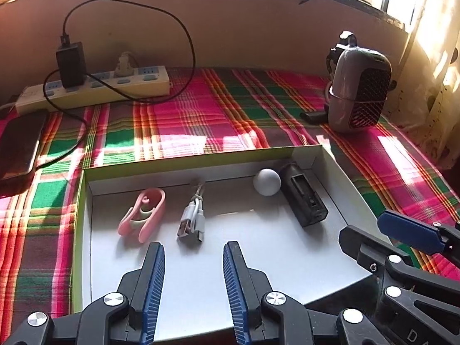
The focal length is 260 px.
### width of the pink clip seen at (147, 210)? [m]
0.024 meters

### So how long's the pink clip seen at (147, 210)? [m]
0.041 meters

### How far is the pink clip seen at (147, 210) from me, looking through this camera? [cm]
21.4 centimeters

